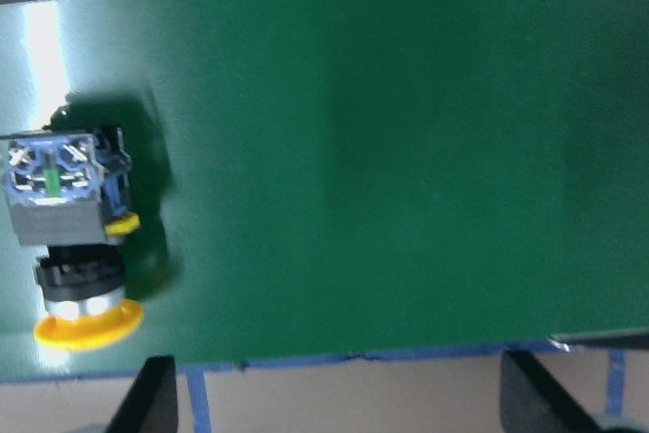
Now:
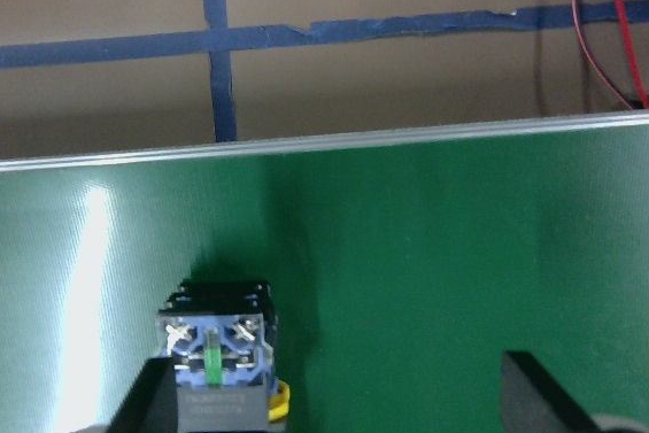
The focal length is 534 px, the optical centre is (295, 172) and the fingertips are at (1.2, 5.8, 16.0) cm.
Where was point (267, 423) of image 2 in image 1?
[104, 235]
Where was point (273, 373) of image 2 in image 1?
[120, 201]
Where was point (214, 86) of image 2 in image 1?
out of view
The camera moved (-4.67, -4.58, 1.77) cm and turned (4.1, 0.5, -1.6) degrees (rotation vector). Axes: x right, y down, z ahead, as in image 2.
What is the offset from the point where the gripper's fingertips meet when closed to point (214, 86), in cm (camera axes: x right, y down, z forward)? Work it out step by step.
Match in image 1: out of view, so can't triangulate
Depth by eye ~ 24.3 cm
Right of the camera = (x - centre x) * depth / focal length = (214 - 295) * 24.3 / 534 = -3.7 cm
Down from the camera = (y - centre y) * depth / focal length = (86 - 172) * 24.3 / 534 = -3.9 cm
Offset = (right, down, depth) - fingertips = (-3.7, -3.9, 24.3) - (1.2, 5.8, 16.0) = (-4.9, -9.7, 8.3) cm
Between the fingers? no
